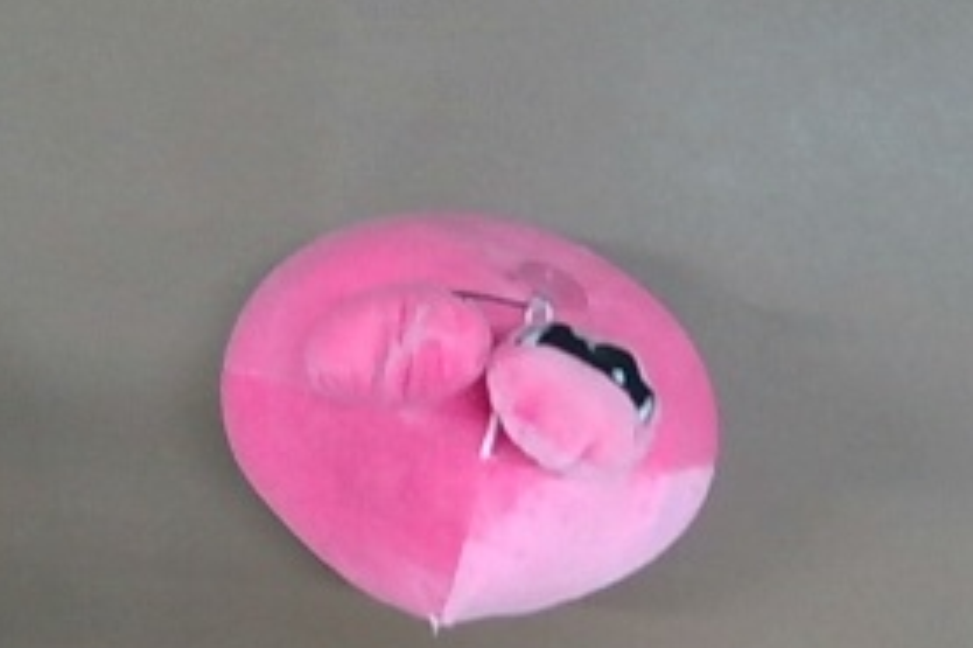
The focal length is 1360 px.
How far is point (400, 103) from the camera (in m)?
0.575
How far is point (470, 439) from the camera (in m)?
0.446
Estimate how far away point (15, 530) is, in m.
0.615
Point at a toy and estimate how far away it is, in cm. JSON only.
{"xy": [463, 408], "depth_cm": 44.6}
